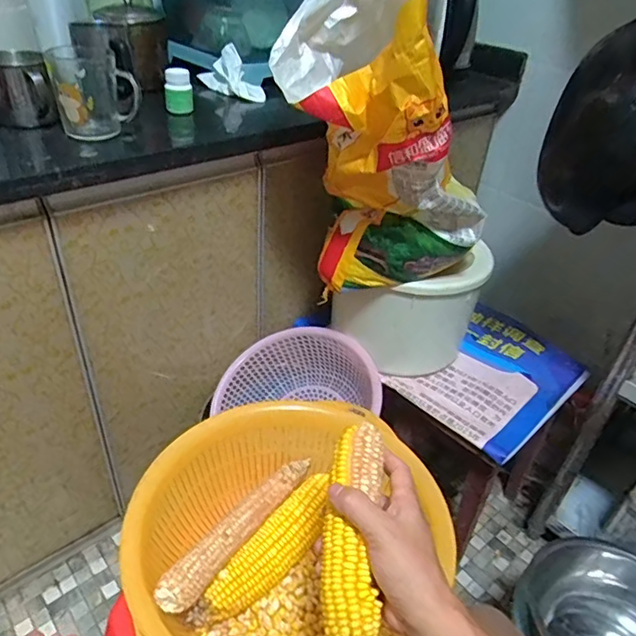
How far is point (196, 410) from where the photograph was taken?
1068mm

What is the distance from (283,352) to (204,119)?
1.560ft

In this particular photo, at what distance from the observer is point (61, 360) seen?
808mm

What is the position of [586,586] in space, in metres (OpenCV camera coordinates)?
(0.418, 0.418, 0.833)

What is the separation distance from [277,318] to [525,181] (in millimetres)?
692

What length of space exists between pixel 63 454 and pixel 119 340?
233 mm

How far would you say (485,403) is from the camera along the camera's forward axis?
37.95 inches

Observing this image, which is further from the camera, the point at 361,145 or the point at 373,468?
the point at 361,145

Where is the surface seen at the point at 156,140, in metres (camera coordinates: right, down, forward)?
(-0.277, -0.305, 0.910)

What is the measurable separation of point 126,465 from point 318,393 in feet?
1.290

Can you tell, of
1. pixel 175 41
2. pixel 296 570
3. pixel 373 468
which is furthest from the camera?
pixel 175 41

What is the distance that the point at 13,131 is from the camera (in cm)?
75.3

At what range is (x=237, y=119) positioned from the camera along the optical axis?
0.980m

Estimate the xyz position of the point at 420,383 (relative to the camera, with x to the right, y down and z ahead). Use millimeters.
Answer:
(192, 122, 1002)

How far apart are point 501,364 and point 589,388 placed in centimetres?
46.9

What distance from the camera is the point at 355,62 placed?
2.716 ft

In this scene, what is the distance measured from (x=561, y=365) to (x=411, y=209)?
53.9 centimetres

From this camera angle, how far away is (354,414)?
0.629 metres

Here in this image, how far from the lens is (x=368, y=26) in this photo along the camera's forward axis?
2.519 feet

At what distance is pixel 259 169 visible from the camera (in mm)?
862

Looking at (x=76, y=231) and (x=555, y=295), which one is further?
(x=555, y=295)

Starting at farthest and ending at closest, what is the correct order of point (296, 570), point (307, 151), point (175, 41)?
1. point (175, 41)
2. point (307, 151)
3. point (296, 570)

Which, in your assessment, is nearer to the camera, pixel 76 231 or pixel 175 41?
pixel 76 231
